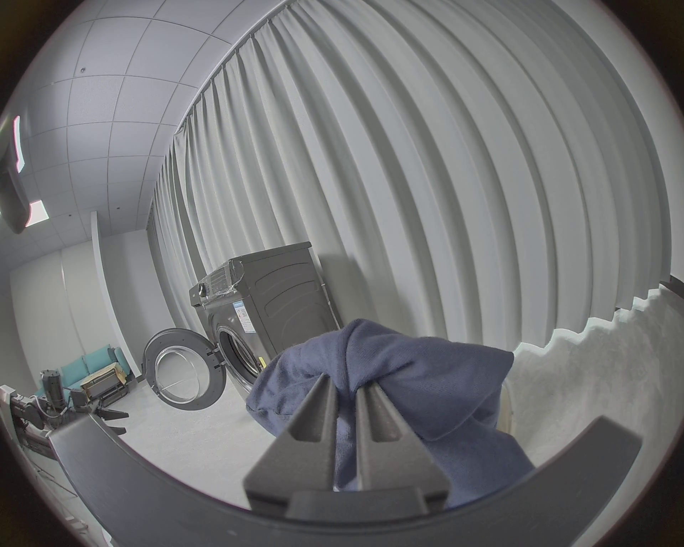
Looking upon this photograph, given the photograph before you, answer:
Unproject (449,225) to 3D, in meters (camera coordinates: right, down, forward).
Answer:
(0.445, -0.198, 0.694)

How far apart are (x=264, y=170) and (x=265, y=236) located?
16.82 inches

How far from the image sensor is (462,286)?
72.6 cm

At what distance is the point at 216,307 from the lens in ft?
2.053

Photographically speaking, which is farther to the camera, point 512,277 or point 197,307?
point 197,307

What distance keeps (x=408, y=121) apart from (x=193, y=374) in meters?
1.546

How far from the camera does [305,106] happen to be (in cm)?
77.7

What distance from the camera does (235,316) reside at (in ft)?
1.850

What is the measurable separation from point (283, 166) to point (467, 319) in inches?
52.54

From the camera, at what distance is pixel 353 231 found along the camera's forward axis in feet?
2.865

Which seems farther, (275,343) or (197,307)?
(197,307)

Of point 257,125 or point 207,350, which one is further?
point 257,125

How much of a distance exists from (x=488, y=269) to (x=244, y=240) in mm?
1588

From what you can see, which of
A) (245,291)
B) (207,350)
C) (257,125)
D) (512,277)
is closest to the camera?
(245,291)

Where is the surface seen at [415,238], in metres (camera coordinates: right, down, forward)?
(0.322, -0.153, 0.786)

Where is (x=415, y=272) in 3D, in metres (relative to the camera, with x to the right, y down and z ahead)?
(0.328, -0.003, 0.804)

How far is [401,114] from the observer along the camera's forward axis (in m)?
0.630

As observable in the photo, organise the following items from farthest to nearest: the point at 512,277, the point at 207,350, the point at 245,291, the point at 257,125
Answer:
1. the point at 257,125
2. the point at 207,350
3. the point at 512,277
4. the point at 245,291

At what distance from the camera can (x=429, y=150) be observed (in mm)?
650

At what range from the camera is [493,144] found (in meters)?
0.526

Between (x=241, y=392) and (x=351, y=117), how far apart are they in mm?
1554

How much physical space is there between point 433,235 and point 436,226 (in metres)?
0.051

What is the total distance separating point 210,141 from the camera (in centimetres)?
122.3
